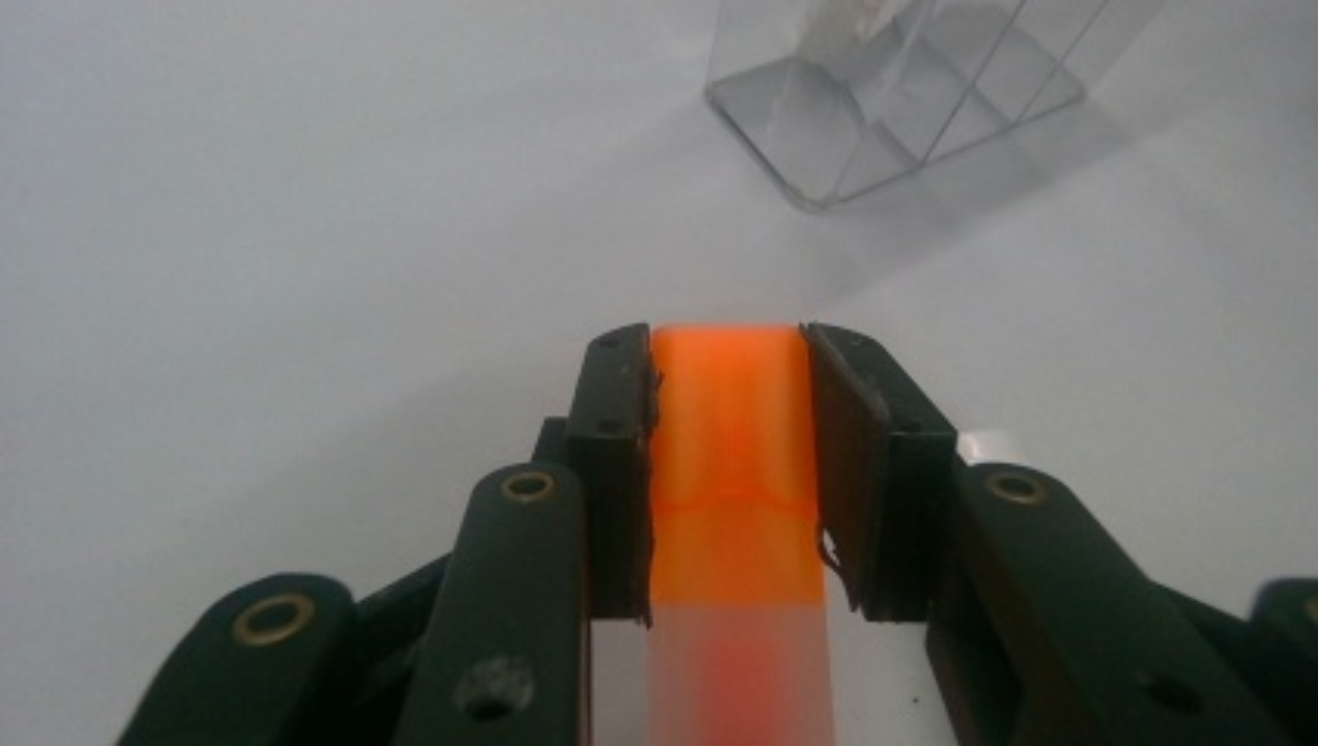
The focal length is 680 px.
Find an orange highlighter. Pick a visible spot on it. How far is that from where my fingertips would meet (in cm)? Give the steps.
Where the fingertips would meet: at (719, 385), depth ≈ 11.2 cm
Orange highlighter: at (738, 635), depth ≈ 8.1 cm
Forward = object depth - fingertip depth = 8.1 - 11.2 = -3.1 cm
Right of the fingertips ≈ 0.0 cm
Down from the fingertips ≈ 2.9 cm
Straight-line distance = √(forward² + right² + down²) = √((-3.1)² + 0.0² + 2.9²) = 4.2 cm
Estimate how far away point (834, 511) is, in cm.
8.9
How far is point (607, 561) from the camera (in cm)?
8.2
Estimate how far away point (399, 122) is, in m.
0.19
